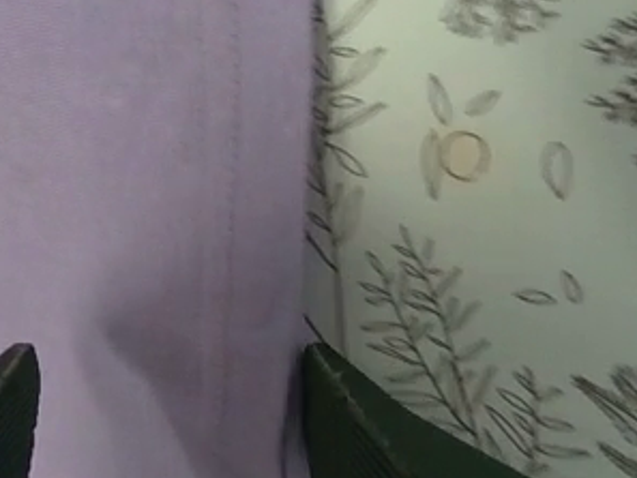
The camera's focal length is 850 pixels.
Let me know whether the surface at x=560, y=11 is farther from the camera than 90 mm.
Yes.

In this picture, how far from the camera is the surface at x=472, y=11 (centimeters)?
Approximately 13.4 cm.

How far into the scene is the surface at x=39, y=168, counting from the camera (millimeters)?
Approximately 164 mm.

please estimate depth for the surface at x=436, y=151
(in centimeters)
Approximately 13.9 cm.

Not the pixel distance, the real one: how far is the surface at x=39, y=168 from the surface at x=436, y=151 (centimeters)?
Approximately 7.8 cm.

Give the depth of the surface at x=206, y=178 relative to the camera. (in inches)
Approximately 5.8 in.

